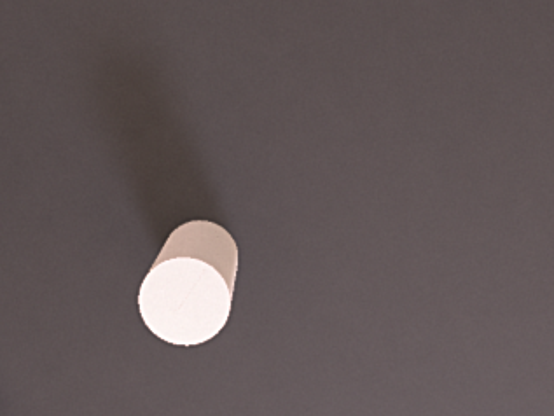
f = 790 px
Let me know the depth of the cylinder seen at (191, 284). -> The depth of the cylinder seen at (191, 284) is 176 mm.
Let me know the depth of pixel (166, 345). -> The depth of pixel (166, 345) is 221 mm.
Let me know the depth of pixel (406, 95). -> The depth of pixel (406, 95) is 208 mm.
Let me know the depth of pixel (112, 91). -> The depth of pixel (112, 91) is 207 mm.
